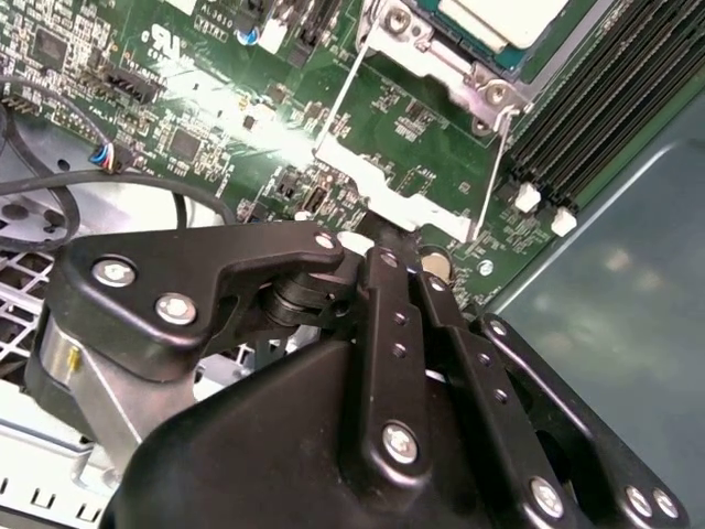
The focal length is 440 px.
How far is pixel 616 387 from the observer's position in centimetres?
21.6

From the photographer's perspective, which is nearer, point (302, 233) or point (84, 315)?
point (84, 315)

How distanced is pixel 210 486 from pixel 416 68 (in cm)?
15.1

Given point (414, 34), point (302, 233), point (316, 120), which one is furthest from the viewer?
point (316, 120)

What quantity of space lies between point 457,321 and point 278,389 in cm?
6.0

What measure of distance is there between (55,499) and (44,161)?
0.150 m

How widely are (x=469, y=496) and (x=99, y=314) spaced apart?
2.52 inches

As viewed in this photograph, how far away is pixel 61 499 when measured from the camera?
18.1cm

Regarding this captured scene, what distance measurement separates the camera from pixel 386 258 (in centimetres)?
12.5

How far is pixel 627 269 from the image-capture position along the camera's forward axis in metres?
0.170

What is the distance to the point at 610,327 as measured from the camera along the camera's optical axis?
192mm

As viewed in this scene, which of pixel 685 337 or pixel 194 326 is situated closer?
pixel 194 326

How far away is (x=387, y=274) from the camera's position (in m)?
0.114

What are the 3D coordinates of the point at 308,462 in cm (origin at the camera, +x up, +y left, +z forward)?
(-2.8, 0.6, 6.1)

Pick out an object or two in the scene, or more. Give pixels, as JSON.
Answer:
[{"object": "swung-open cpu cover", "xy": [386, 182]}]

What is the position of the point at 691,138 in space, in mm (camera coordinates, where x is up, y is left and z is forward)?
(47, -129, 164)

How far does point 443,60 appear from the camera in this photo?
159 millimetres

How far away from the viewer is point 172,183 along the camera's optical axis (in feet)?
0.609
